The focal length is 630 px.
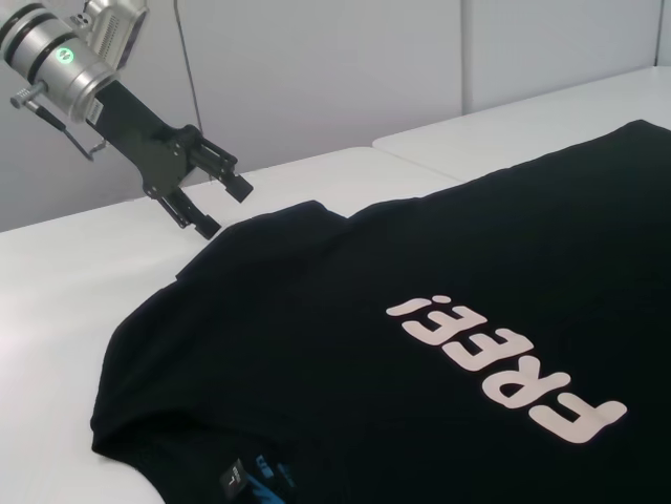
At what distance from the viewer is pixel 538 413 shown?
0.350 m

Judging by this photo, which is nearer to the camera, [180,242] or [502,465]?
[502,465]

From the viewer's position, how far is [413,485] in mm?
313

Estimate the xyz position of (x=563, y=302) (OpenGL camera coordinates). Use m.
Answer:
(0.157, -0.034, -0.451)

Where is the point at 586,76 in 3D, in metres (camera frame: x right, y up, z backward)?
(0.402, 0.293, -1.054)

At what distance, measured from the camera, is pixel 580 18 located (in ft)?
3.285

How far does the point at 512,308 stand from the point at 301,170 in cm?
42.4

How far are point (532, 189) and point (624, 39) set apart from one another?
1.850 feet

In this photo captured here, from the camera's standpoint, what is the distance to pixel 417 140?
883 millimetres

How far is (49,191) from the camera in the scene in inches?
29.22

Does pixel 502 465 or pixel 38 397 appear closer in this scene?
pixel 502 465

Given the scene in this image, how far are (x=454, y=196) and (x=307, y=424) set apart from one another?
35.5 cm

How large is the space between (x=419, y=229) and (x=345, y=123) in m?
0.351

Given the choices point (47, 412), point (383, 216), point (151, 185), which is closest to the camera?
point (47, 412)

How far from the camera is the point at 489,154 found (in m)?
0.784

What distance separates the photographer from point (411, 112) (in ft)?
3.066

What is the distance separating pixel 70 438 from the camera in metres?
0.378

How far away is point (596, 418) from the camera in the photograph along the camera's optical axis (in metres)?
0.341

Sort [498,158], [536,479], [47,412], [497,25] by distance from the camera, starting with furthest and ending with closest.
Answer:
[497,25] → [498,158] → [47,412] → [536,479]

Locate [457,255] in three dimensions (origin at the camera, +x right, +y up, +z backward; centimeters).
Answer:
(9.8, -0.1, -53.4)

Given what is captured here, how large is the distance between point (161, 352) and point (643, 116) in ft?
2.377

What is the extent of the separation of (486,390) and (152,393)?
0.669 ft

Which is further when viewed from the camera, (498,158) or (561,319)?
(498,158)
